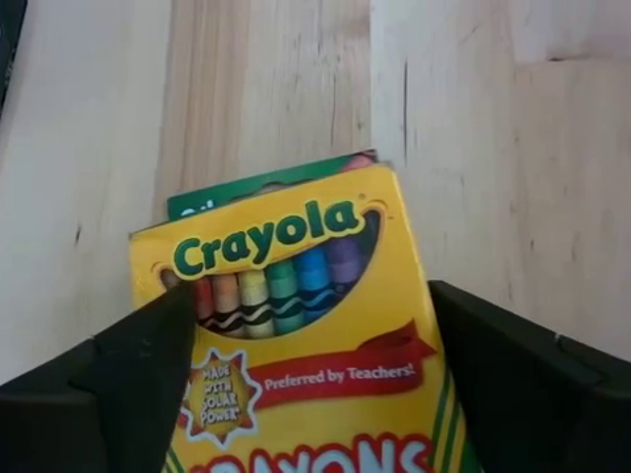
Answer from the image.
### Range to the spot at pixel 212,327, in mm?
95 mm

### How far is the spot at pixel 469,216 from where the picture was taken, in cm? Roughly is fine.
13 cm

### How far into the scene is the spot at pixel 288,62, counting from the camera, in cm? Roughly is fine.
14 cm

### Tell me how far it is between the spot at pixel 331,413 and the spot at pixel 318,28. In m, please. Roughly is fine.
0.12 m

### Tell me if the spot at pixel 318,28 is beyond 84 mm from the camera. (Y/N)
Y

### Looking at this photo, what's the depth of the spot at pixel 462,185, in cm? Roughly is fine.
13 cm

